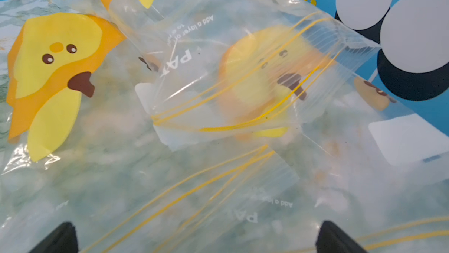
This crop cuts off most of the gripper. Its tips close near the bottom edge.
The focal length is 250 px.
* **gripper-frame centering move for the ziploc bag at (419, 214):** 0.171 metres to the right, 0.071 metres down
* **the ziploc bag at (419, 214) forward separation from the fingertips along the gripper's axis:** 0.069 metres
